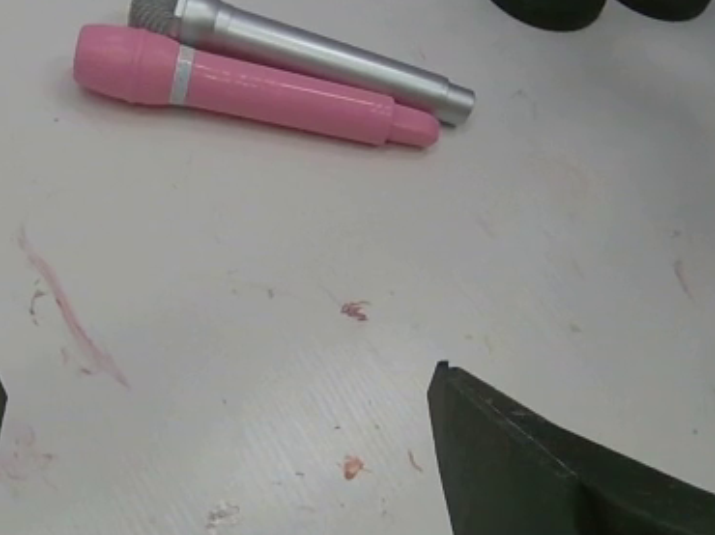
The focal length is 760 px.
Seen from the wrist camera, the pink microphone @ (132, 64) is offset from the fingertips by 6.2cm left.
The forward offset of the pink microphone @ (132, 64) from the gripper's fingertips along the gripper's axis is 31.2cm.
